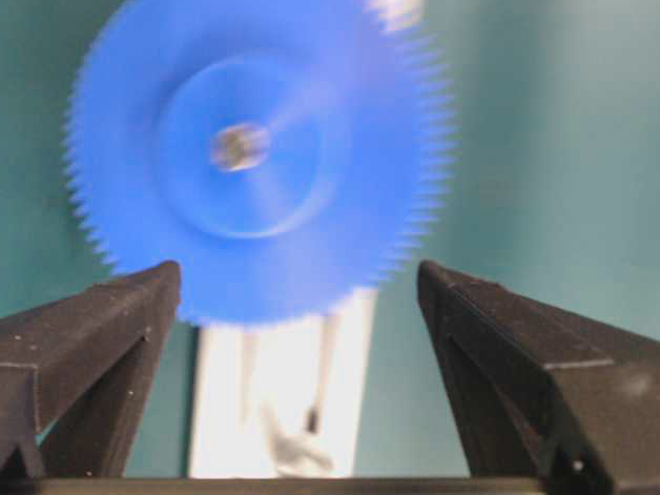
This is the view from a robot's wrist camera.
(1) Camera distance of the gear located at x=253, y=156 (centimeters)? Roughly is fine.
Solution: 20 cm.
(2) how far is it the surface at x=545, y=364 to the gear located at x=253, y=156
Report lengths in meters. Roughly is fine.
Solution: 0.12 m.
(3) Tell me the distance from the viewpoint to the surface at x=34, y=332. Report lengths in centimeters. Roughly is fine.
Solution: 11 cm.
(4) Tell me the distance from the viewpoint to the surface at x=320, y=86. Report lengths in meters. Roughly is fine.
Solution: 0.20 m.
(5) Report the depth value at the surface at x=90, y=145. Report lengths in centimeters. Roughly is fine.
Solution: 20 cm.
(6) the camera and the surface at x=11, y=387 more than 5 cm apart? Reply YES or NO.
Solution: YES.
